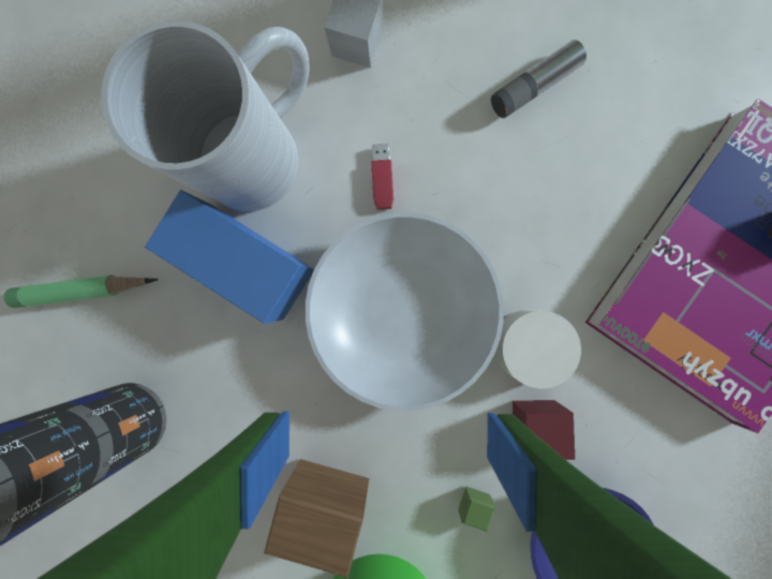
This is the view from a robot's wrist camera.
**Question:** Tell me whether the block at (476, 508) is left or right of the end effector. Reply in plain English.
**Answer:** Relative to my fingers, the block at (476, 508) is on my right.

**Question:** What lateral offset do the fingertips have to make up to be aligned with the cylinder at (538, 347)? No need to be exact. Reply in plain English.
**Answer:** For the fingers to line up with the cylinder at (538, 347), the hand should shift 10 cm to the right.

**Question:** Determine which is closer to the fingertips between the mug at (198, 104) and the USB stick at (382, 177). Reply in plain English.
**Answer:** Of the two candidates, the mug at (198, 104) and the USB stick at (382, 177), the one nearest the TCP is the USB stick.

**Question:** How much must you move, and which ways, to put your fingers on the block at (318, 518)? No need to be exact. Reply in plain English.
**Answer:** Measured from the fingertips in the gripper frame, the block at (318, 518) lies 4 cm to the left, 9 cm down and 9 cm forward.

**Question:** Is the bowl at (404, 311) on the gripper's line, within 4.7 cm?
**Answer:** Yes

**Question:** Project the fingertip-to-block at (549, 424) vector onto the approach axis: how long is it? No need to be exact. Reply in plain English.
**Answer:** The along-axis distance from the fingertips to the block at (549, 424) works out to 11 cm.

